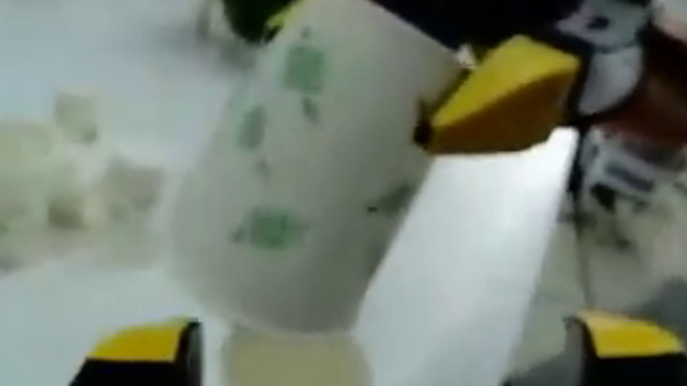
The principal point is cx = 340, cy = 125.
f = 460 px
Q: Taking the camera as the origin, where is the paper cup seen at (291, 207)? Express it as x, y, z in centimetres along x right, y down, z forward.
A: (-2.0, 1.9, 10.9)
